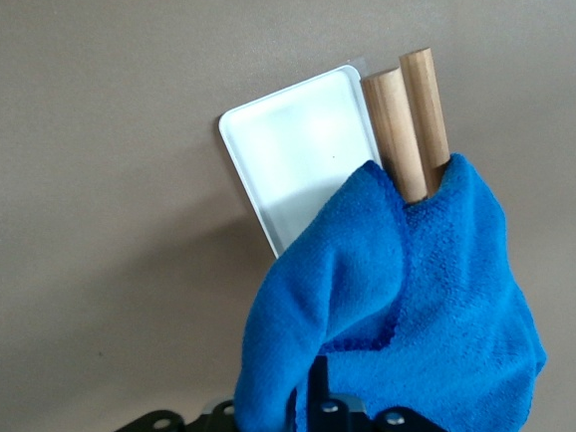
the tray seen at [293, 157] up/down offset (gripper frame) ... Up by 10.4 centimeters
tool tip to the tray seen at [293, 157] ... 15.2 centimeters
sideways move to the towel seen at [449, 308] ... Right by 6.3 centimeters
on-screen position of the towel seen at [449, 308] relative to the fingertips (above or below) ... Above
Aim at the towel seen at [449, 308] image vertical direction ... Up
